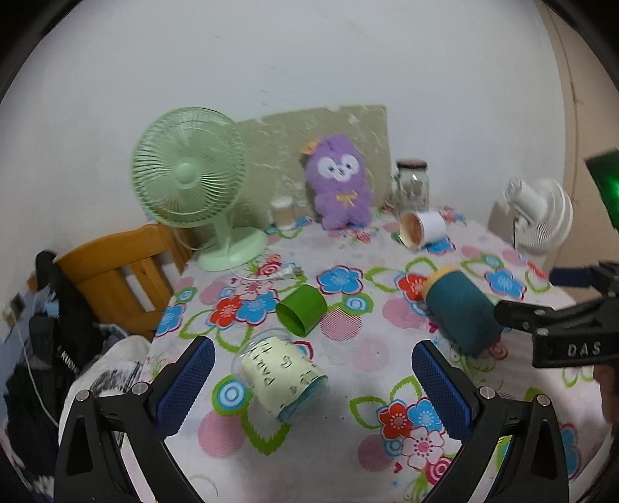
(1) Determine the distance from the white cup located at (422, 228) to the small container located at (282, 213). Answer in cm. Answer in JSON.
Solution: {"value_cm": 32.0}
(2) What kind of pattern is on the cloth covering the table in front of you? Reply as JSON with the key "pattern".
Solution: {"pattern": "floral"}
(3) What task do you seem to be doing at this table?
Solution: You seem to be reaching with an open gripper toward the cups lying on the table, perhaps to pick one up.
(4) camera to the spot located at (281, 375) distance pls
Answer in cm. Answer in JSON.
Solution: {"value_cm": 18.2}
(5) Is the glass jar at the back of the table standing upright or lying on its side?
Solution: The glass jar is standing upright.
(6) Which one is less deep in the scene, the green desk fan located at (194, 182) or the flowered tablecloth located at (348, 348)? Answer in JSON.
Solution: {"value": "flowered tablecloth"}
